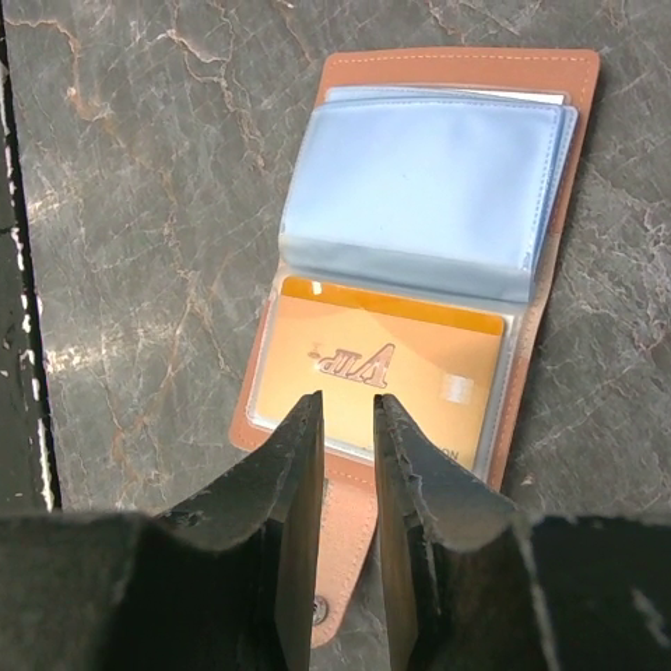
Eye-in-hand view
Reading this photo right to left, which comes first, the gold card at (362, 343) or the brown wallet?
The brown wallet.

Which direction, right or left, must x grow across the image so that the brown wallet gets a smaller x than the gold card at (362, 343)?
Left.

